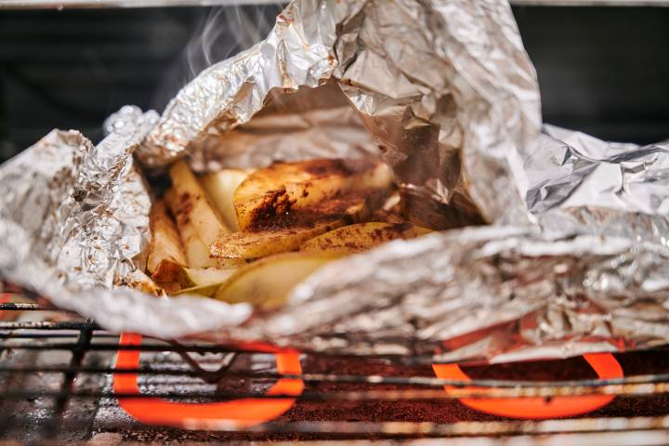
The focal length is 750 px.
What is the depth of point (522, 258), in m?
0.28
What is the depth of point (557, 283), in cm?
29.2
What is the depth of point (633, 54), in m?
0.52
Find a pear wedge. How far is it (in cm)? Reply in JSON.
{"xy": [302, 187], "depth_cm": 38.1}
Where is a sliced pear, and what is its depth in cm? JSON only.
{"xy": [293, 229], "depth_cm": 36.0}
